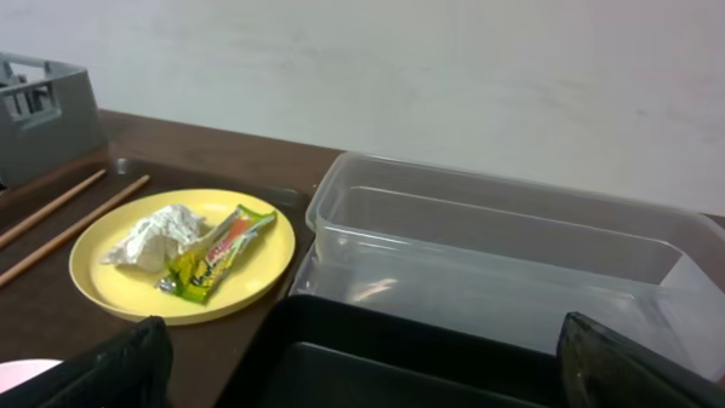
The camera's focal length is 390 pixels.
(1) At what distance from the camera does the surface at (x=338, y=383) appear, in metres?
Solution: About 0.269 m.
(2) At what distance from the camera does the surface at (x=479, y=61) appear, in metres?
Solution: About 0.530 m.
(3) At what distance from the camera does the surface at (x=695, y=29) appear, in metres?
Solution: About 0.471 m.
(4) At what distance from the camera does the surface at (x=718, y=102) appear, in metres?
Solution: About 0.504 m.
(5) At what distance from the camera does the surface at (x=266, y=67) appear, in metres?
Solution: About 0.581 m.
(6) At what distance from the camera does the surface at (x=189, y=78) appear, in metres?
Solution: About 0.609 m.
